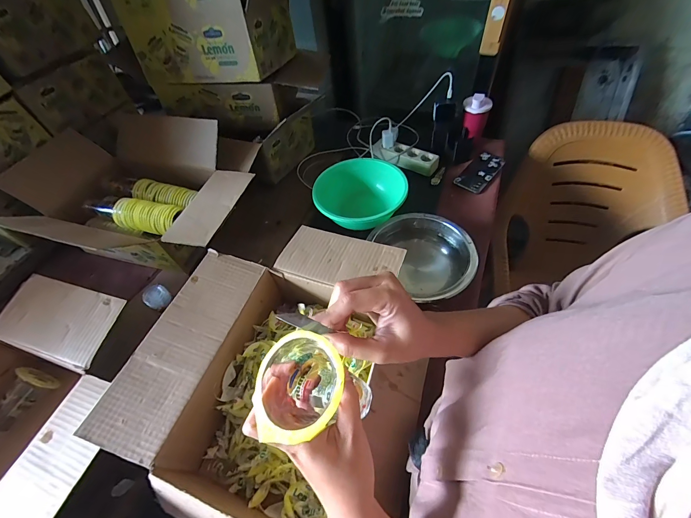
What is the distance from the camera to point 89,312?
55.5cm

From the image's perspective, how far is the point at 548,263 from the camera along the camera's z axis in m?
1.159

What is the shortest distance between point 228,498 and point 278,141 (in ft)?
2.580

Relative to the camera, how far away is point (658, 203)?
3.365ft

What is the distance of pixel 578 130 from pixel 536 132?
58.7 cm

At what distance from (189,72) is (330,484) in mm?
906

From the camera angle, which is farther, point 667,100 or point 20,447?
point 667,100

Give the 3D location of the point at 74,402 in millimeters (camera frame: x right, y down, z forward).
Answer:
(-406, 215, 469)

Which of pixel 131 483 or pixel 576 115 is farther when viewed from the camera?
pixel 576 115

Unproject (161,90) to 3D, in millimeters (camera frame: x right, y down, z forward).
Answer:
(-486, -446, 828)

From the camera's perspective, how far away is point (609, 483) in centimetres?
14.9

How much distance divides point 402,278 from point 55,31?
998 millimetres

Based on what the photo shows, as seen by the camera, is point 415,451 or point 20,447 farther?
point 20,447

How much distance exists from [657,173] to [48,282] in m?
1.658

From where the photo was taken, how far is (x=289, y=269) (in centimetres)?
59.0

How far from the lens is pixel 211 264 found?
0.585m

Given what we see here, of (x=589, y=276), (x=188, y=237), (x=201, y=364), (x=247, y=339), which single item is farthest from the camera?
(x=188, y=237)

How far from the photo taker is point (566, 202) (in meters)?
1.085

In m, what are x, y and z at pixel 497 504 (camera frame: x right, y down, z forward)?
(0.097, 0.157, 0.200)

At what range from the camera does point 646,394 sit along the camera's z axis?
0.155 metres

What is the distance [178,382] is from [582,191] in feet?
4.213

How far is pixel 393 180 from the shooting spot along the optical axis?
0.799m

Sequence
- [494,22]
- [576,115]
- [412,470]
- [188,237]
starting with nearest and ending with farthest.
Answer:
[412,470]
[188,237]
[494,22]
[576,115]
